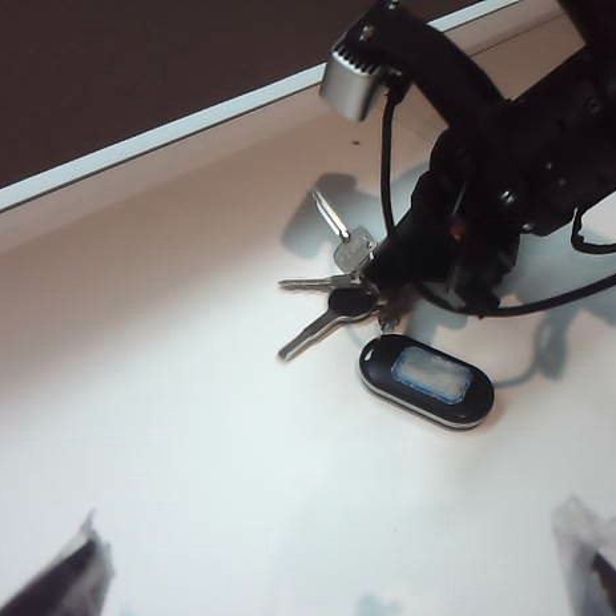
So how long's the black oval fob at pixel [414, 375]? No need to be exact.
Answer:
Around 7 cm, longest side.
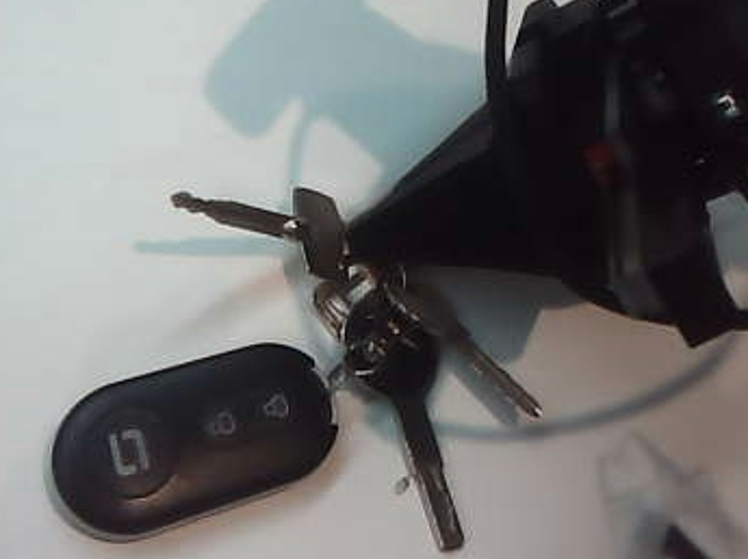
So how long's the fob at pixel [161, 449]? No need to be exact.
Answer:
Around 7 cm, longest side.
